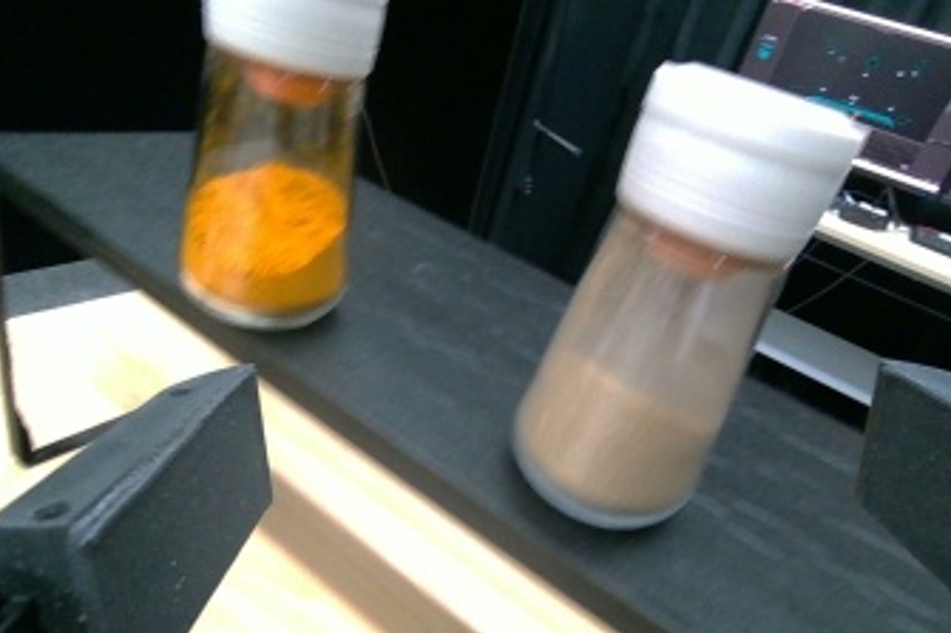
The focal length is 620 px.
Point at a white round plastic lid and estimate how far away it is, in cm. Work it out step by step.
Position in the image: (316, 35)
Endpoints: (208, 39), (378, 39)
Span in pixels = 378 - 208 = 170 px
Physical span ≈ 4.6 cm
Distance = focal length · physical span / span in pixels = 620 · 4.6 / 170 = 16.8 cm
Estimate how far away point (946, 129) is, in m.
1.925
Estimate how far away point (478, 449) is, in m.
0.187
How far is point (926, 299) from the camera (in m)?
2.024
